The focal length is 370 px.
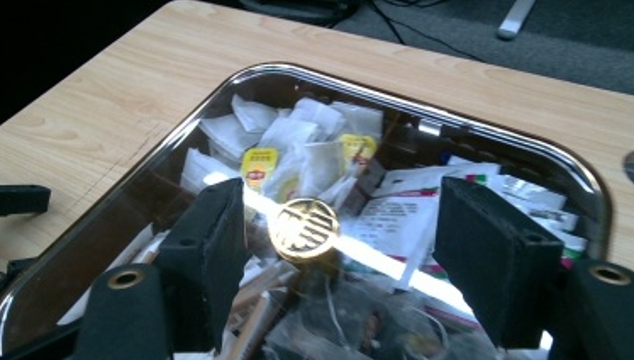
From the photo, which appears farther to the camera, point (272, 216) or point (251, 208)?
point (251, 208)

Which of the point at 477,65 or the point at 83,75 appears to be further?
the point at 83,75

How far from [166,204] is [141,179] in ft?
0.093

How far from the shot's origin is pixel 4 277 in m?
0.214

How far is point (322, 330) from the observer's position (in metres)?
0.170

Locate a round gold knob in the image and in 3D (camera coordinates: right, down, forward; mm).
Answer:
(305, 226), at (-5, 22, 173)

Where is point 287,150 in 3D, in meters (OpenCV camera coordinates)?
(-0.019, -0.019, 0.242)

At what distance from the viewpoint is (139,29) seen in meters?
0.447

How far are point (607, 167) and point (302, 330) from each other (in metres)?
0.263

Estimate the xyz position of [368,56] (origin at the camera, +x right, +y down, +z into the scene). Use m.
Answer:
(0.054, -0.128, 0.383)

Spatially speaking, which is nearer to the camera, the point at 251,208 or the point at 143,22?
the point at 251,208

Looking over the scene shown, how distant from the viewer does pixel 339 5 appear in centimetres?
156.0

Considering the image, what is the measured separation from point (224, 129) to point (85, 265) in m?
0.122

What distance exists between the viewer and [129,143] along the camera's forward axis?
0.331m

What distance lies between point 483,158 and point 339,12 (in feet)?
4.943

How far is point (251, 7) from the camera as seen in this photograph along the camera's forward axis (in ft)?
4.988

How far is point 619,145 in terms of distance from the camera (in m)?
0.292

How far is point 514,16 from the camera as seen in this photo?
4.798 feet
